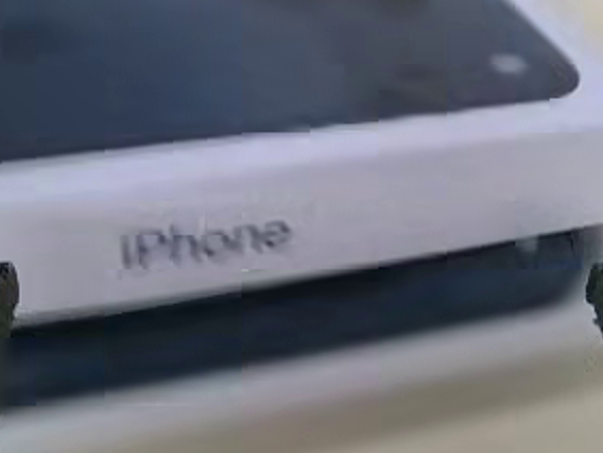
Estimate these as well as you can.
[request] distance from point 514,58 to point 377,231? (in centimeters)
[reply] Around 4.4 centimeters.
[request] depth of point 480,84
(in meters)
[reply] About 0.153 meters.
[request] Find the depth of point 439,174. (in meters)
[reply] It's roughly 0.143 meters from the lens.
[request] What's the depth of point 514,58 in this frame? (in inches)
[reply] Its depth is about 6.3 inches.
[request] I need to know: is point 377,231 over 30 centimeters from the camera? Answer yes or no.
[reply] No
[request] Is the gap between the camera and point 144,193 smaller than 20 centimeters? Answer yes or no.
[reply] Yes
